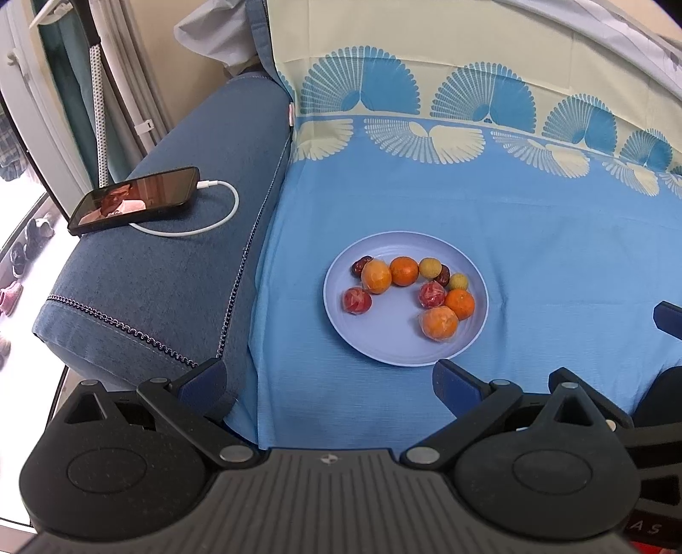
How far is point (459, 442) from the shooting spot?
0.207ft

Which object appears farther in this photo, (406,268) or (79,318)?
(406,268)

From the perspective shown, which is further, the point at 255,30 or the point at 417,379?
the point at 255,30

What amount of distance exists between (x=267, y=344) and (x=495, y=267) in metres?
0.321

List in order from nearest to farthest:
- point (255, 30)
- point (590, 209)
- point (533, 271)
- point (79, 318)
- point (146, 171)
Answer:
point (79, 318) → point (146, 171) → point (533, 271) → point (590, 209) → point (255, 30)

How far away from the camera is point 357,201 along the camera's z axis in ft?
1.693

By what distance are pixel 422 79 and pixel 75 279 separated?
71.3cm

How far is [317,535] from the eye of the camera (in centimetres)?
3.9

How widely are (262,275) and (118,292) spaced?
19.6 cm

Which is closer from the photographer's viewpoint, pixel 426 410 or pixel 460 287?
pixel 426 410

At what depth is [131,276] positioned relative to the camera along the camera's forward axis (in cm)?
24.7

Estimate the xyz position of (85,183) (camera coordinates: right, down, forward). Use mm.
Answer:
(-792, -326, 748)

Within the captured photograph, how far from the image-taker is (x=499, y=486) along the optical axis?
0.045 meters

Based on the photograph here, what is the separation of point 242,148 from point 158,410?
17.13 inches

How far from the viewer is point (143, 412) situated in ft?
0.267

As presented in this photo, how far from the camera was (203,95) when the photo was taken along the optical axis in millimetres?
813

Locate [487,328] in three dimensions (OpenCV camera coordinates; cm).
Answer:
(18.7, 5.1, 34.7)

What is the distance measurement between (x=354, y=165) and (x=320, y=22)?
343 millimetres

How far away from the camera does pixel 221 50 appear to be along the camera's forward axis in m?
0.553

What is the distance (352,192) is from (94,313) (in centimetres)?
43.7

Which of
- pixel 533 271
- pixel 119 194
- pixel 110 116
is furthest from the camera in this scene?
pixel 110 116

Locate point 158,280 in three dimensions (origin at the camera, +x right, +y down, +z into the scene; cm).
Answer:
(-15.9, -0.5, 25.9)

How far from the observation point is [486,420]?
0.071 metres
